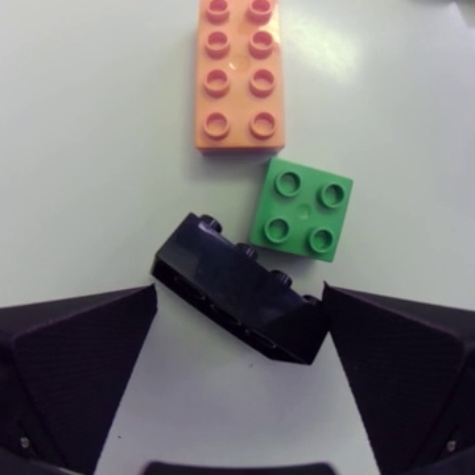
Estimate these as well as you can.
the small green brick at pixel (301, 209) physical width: 0.032 m
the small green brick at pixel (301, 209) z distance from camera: 0.103 m
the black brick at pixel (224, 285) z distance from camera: 0.096 m
